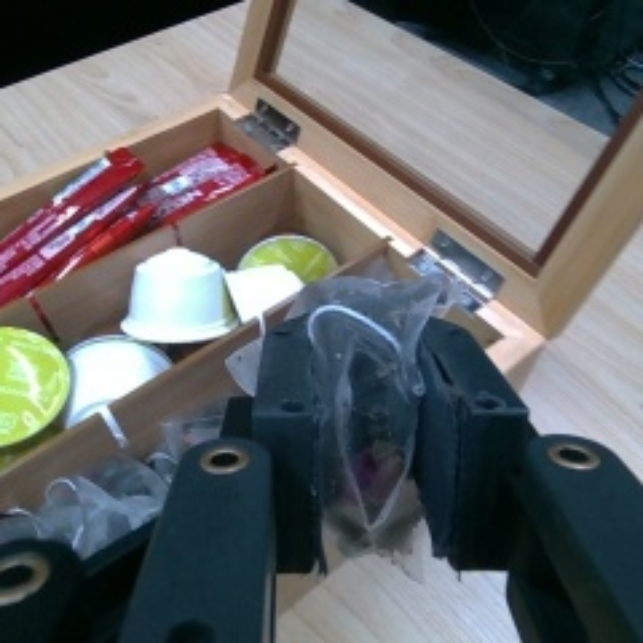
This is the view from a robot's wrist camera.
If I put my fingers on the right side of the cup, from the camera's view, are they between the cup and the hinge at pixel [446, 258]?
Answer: yes
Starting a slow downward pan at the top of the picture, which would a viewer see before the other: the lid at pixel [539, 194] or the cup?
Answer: the lid
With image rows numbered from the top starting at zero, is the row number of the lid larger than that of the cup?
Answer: no
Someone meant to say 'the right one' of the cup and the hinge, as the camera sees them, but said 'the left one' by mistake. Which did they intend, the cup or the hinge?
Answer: the hinge
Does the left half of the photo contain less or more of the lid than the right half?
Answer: less
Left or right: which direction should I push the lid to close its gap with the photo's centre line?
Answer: left
